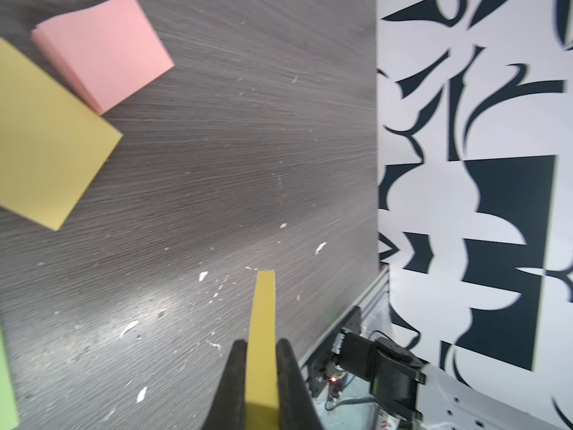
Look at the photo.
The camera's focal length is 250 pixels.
If we keep only the pixel columns to the left of the top yellow page at pixel (3, 133)'s center, is the pink page at pixel (102, 45)'s center kept?
[A] no
[B] yes
A
Taking image rows numbered from the top, is the row of the top yellow page at pixel (3, 133) minus the row of the pink page at pixel (102, 45) positive or negative?
[A] negative
[B] positive
B
To help someone find the pink page at pixel (102, 45), should I tell them to look right of the top yellow page at pixel (3, 133) in the image?
[A] no
[B] yes
B
